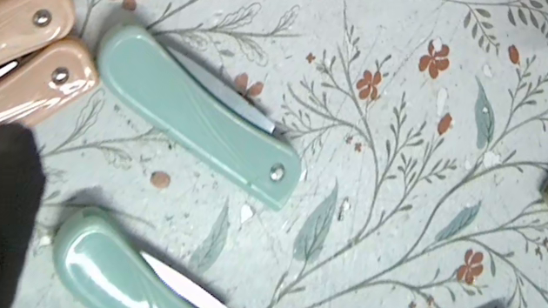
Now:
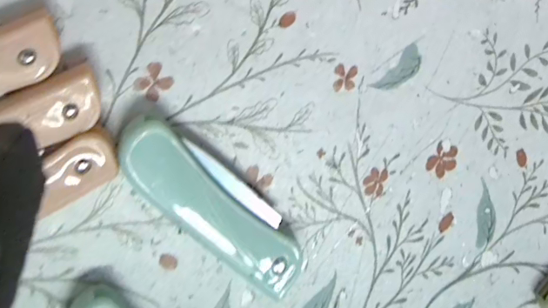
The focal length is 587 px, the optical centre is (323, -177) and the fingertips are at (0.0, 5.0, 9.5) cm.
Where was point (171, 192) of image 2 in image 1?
[158, 103]
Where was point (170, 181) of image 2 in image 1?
[155, 92]
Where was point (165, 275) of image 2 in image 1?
[158, 193]
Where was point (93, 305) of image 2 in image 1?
[84, 229]
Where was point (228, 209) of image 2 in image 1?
[220, 118]
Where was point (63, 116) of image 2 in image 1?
[36, 23]
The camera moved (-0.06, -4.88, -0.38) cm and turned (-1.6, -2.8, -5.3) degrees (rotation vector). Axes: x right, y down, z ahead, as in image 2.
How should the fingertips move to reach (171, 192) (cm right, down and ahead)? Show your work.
In image 1: (158, 103)
Lens distortion: small
With the camera's turn undone = (158, 103) rotated by (1.6, 2.8, 5.3) degrees = (167, 65)
Shift in y = 65 - 192 = -127 px
Pixels from centre = 65 - (-177) = 242 px
Depth = (focal length × move down - pixels from centre × move ahead) / shift = (587 × (-4.88) - 242 × (-0.38)) / (-127) = (-2864.56 - (-91.96)) / (-127) = -2772.6 / (-127) = 21.8 cm
Right of the camera ≈ -5.6 cm
Down from the camera ≈ 12.9 cm
From the fingertips = (right, down, depth) - fingertips = (-5.6, 12.9, 21.8) - (0.0, 5.0, 9.5) = (-5.6, 7.9, 12.3) cm
Would closing now pinch that exact spot? no
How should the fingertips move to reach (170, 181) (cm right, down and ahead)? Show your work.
In image 1: (155, 92)
Lens distortion: small
With the camera's turn undone = (155, 92) rotated by (1.6, 2.8, 5.3) degrees = (165, 54)
Shift in y = 54 - 181 = -127 px
Pixels from centre = 54 - (-177) = 231 px
Depth = (focal length × move down - pixels from centre × move ahead) / shift = (587 × (-4.88) - 231 × (-0.38)) / (-127) = (-2864.56 - (-87.78)) / (-127) = -2776.78 / (-127) = 21.9 cm
Right of the camera ≈ -5.7 cm
Down from the camera ≈ 12.6 cm
From the fingertips = (right, down, depth) - fingertips = (-5.7, 12.6, 21.9) - (0.0, 5.0, 9.5) = (-5.7, 7.6, 12.4) cm
Would closing now pinch that exact spot? no
